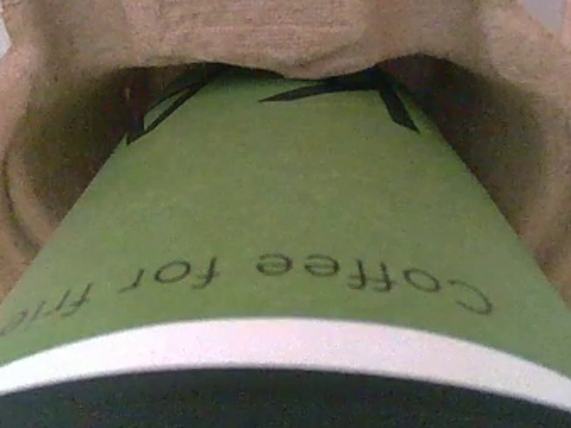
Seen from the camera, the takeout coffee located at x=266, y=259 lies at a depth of 2.6 inches.
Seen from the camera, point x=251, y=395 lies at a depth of 2.1 inches.
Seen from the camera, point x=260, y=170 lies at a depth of 3.2 inches.
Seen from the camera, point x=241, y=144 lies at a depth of 3.4 inches.
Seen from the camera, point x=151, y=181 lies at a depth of 3.3 inches.
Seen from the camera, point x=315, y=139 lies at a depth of 3.4 inches.
